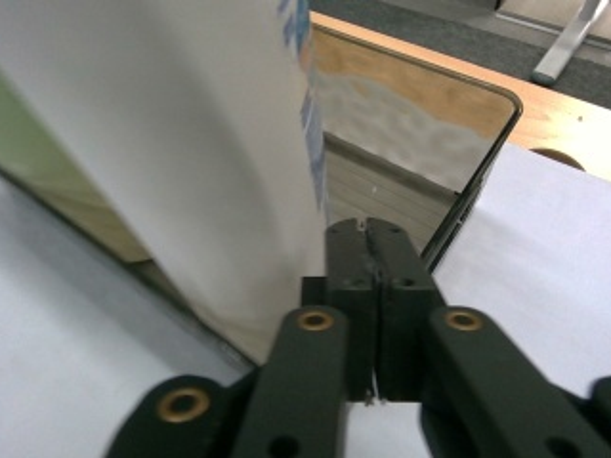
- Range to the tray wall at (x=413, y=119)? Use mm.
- 218 millimeters
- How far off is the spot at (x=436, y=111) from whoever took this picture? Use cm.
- 20.5 centimeters
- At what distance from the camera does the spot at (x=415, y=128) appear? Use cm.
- 22.3 centimeters
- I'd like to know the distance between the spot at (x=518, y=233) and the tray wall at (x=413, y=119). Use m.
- 0.085 meters
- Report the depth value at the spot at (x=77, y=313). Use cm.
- 22.2 centimeters
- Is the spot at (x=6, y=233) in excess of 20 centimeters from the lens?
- yes
